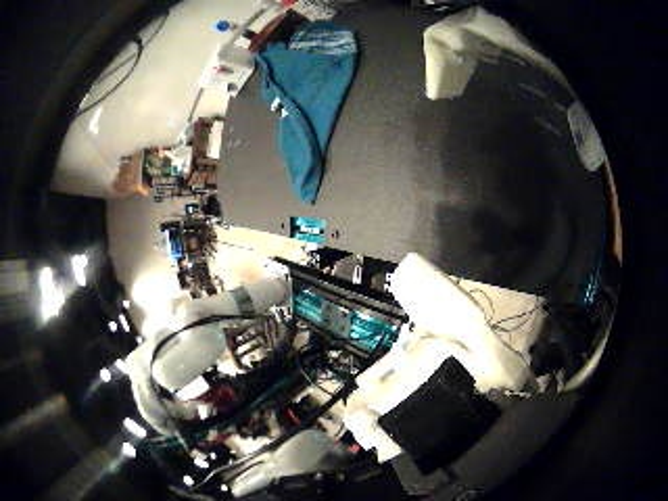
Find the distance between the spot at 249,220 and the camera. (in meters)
approximately 0.443 m
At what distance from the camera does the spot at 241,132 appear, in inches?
approximately 16.4 in
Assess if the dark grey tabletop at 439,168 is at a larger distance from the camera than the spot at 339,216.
no
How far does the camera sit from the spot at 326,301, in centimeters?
approximately 40.2 cm
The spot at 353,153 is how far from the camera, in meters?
approximately 0.215 m
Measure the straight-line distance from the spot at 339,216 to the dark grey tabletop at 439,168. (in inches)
approximately 6.2 in
